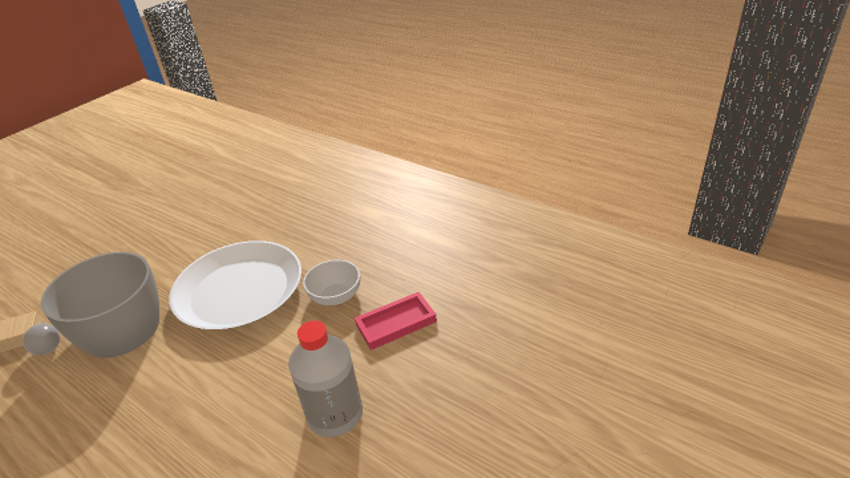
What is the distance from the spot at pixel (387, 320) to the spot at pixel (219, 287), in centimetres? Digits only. 27.1
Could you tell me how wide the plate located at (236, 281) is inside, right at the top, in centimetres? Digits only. 18.2
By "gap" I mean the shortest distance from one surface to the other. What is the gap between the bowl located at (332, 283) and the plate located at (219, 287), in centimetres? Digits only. 1.0
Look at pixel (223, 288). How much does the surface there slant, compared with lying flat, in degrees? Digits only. 0
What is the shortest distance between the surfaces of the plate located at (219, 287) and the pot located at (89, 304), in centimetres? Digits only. 1.3
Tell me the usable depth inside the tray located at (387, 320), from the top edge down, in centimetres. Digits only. 0.8
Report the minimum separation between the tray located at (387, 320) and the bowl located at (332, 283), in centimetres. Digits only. 3.4
